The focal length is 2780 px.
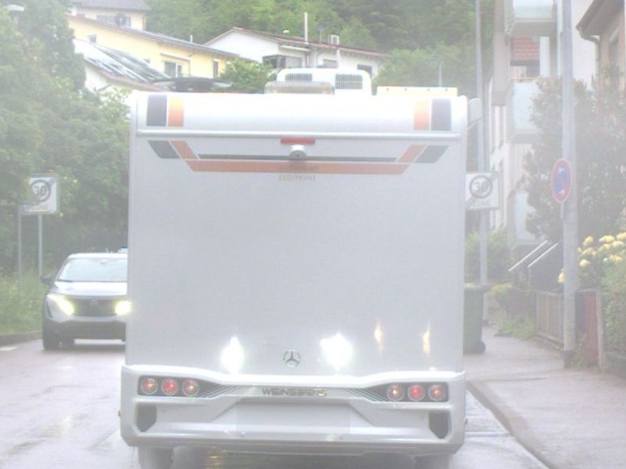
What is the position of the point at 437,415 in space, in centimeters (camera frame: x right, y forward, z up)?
(78, 1752, -113)

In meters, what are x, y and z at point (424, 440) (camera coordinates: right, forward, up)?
(0.70, 17.52, -1.29)

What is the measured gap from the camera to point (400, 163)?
17575 millimetres

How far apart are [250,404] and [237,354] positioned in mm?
336

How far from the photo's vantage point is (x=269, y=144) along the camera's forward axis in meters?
17.6

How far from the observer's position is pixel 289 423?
688 inches

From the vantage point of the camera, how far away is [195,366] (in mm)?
17536

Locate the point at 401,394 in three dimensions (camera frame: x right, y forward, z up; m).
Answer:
(0.56, 17.50, -1.00)

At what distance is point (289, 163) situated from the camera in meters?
17.6

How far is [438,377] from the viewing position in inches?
691

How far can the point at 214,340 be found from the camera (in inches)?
693

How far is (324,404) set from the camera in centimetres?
1749

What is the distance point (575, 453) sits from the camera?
70.4 ft
